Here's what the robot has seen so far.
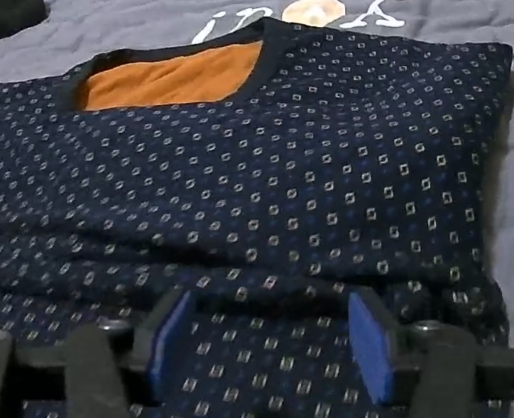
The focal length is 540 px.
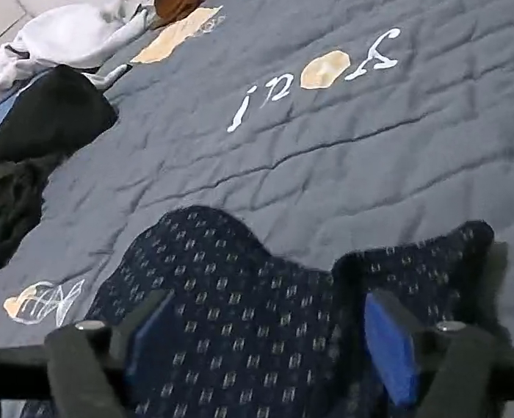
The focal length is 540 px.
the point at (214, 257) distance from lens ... 29.6 cm
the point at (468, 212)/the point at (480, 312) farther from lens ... the point at (468, 212)
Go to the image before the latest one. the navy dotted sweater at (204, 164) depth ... 29.0 cm
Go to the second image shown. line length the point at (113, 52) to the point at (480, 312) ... 117.7 cm
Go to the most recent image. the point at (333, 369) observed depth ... 22.8 cm
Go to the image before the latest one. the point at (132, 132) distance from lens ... 32.6 cm
